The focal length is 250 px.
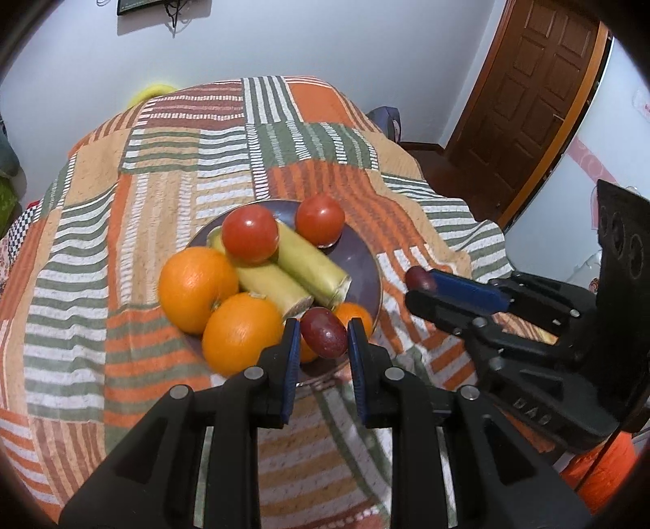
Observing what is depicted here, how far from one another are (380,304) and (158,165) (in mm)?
332

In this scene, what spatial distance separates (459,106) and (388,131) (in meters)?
0.992

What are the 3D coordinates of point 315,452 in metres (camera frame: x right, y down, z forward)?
(-0.007, 0.136, 0.142)

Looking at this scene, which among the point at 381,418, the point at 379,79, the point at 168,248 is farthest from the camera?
the point at 379,79

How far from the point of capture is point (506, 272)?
309 millimetres

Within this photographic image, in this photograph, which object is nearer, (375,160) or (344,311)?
(344,311)

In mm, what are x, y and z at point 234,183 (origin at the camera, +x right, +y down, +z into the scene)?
(-120, -104, 301)

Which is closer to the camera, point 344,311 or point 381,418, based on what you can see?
point 381,418

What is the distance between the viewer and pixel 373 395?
7.2 centimetres

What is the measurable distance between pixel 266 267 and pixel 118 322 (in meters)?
0.162

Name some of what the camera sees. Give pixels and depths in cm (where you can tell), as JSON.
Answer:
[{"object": "dark red grape", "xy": [323, 332], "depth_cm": 11.2}, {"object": "patchwork cloth", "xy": [162, 162], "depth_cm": 27.3}, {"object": "dark plate", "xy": [361, 260], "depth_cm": 24.3}, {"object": "wooden door", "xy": [524, 94]}]

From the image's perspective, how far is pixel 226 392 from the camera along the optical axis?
0.066 metres

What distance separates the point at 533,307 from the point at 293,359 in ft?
0.477

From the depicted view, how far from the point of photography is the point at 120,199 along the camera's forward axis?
8.83 inches

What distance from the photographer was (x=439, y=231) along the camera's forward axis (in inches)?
12.51

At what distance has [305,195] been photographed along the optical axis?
0.312m

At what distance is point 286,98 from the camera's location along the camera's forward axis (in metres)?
0.436

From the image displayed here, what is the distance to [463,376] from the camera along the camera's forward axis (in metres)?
0.196
